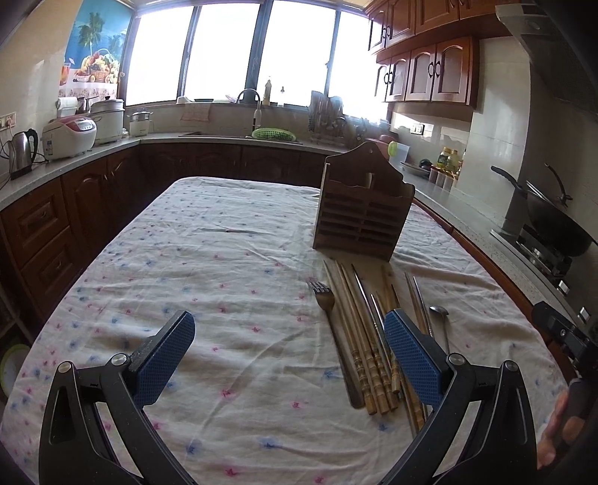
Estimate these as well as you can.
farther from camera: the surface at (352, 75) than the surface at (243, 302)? yes
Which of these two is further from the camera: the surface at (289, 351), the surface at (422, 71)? the surface at (422, 71)
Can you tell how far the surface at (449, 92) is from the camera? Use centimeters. approx. 75 cm
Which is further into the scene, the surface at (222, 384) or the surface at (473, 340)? the surface at (473, 340)
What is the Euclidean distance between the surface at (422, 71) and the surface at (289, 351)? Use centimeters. approx. 156 cm
